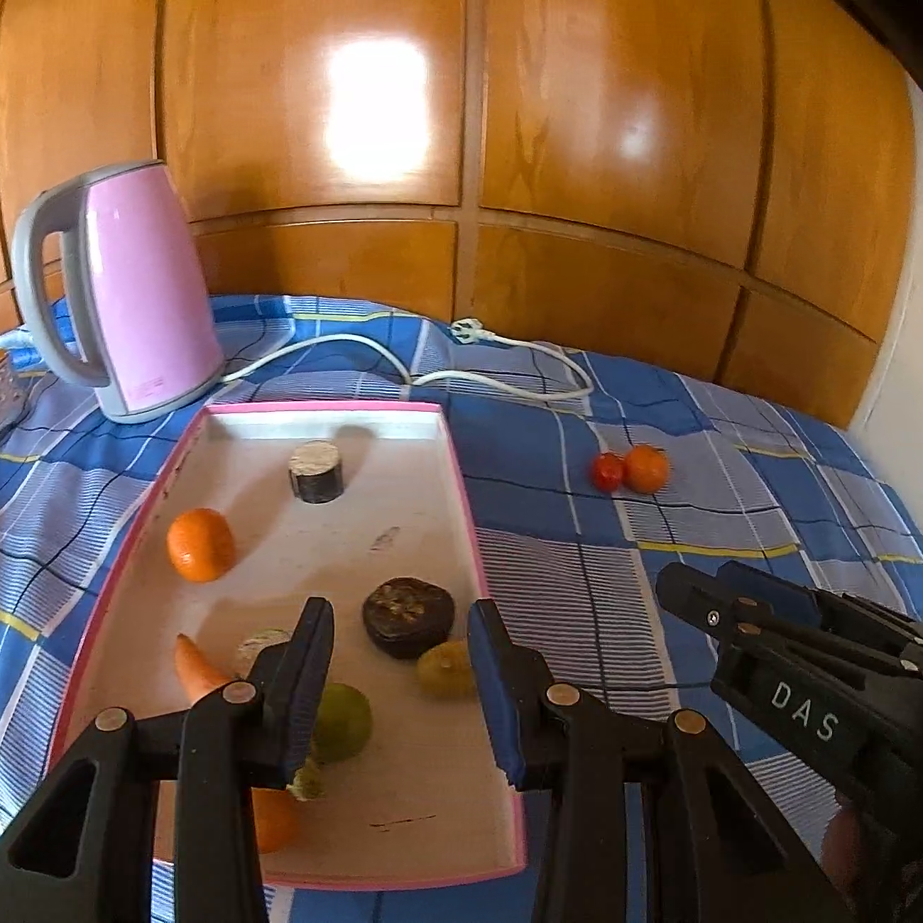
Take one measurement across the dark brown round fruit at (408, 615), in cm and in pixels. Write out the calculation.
True size ~ 4.2 cm
Edges: (370, 638), (448, 592)
Size in pixels = sqrt((448 - 370)**2 + (638 - 592)**2) = 91 px
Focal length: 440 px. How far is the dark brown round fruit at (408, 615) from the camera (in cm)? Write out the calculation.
Distance = focal length * true size / size in pixels = 440 * 4.2 / 91 = 20.3 cm
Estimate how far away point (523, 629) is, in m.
0.211
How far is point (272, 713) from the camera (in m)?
0.072
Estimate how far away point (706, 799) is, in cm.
4.3
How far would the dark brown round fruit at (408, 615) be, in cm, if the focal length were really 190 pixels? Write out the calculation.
Distance = focal length * true size / size in pixels = 190 * 4.2 / 91 = 8.8 cm
